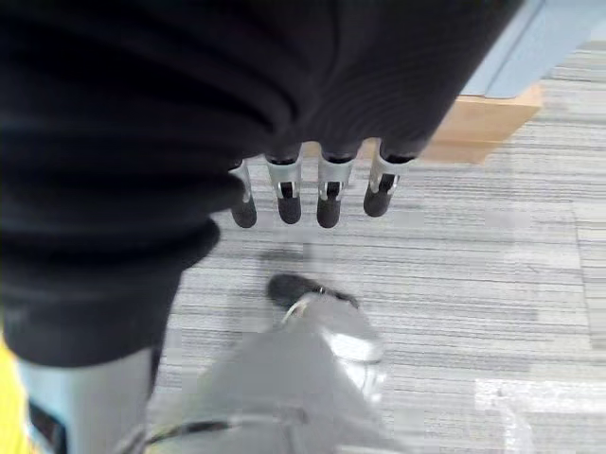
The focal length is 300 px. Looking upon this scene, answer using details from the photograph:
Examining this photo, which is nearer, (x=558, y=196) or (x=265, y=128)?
(x=265, y=128)

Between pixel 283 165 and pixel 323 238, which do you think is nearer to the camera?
pixel 283 165

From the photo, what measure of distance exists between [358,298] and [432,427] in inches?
9.84

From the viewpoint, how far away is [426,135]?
0.328 ft

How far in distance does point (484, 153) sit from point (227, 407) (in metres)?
0.650

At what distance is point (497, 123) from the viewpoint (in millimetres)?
504

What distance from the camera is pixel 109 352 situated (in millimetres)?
63

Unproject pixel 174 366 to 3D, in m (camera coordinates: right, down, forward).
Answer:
(-0.217, 0.237, 0.569)

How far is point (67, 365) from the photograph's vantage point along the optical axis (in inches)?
2.46

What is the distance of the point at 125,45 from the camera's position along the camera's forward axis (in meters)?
0.044

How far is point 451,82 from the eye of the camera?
0.230ft

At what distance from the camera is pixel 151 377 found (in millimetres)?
79

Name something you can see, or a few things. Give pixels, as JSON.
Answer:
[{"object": "grey floor", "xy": [493, 284]}]

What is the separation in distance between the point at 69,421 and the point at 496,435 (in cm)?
66.0

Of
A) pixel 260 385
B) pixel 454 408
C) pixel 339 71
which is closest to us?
pixel 339 71

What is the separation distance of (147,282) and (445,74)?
0.078 m

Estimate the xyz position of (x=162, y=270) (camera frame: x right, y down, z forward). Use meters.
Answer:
(-0.026, 0.006, 0.062)

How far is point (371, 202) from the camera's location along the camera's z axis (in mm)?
227
